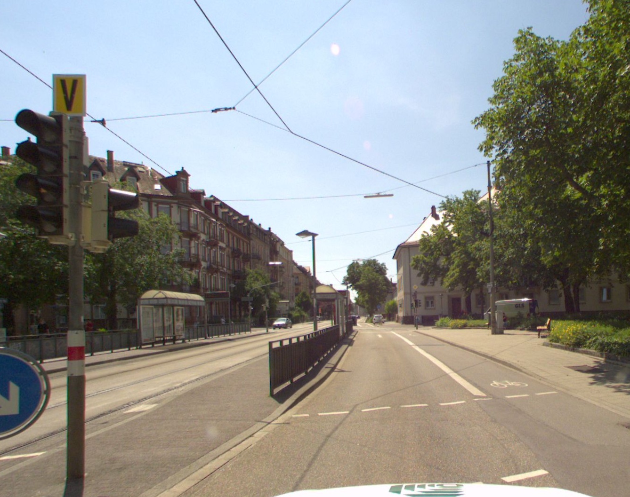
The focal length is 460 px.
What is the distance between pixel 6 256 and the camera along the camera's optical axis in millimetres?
31304

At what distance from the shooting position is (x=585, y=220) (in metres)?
11.8

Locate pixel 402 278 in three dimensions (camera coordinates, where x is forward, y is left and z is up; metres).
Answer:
(60.02, -11.82, -3.82)

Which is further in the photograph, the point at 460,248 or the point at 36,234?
the point at 460,248

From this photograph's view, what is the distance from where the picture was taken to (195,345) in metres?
26.2

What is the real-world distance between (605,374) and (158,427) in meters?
9.13

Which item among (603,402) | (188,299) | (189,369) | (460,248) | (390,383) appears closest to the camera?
(603,402)

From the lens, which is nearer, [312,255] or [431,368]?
[431,368]

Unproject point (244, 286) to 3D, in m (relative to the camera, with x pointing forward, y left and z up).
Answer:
(74.13, 10.16, -6.01)

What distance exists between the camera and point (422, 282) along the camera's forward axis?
51.8m

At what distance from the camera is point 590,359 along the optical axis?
1121 centimetres

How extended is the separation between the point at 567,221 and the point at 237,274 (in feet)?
226

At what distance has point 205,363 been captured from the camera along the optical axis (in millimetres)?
15953

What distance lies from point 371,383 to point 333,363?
11.4ft

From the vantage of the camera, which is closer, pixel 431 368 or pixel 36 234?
pixel 431 368

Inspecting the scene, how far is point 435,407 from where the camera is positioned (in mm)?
7188

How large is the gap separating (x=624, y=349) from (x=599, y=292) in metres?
37.7

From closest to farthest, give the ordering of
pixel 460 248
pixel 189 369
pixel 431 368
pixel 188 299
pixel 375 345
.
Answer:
pixel 431 368 < pixel 189 369 < pixel 375 345 < pixel 188 299 < pixel 460 248

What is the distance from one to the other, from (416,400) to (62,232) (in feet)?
102

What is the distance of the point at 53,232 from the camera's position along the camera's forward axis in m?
34.0

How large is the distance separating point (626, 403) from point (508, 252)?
20646mm

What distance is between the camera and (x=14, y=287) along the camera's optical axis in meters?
34.7

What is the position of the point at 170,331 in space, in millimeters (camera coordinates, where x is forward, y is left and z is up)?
(28058, 7878, -4755)
